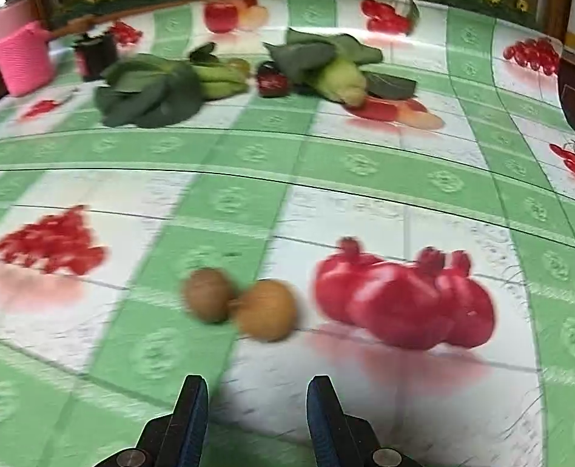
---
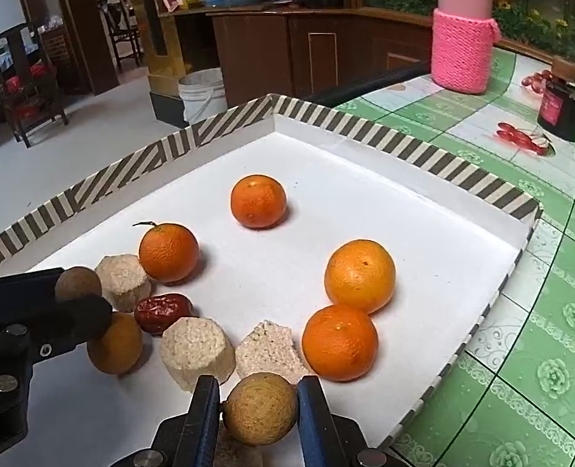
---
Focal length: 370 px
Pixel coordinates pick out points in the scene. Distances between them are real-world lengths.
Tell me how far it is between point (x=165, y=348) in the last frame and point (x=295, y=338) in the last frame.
Approximately 2.3 in
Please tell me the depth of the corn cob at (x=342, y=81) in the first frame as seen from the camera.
Approximately 11.4 in
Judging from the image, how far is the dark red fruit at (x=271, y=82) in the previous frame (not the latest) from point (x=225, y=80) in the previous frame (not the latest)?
Approximately 1.6 in
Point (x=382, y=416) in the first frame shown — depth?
Approximately 4.8 in
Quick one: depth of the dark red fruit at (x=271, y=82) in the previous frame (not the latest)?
Approximately 12.4 in
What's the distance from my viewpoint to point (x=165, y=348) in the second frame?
Approximately 5.5 in
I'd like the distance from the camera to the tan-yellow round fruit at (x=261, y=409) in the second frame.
Approximately 4.0 in
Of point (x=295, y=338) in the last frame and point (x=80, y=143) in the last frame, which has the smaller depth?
Point (x=295, y=338) in the last frame
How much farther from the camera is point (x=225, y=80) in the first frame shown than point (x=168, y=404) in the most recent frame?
6.9 in
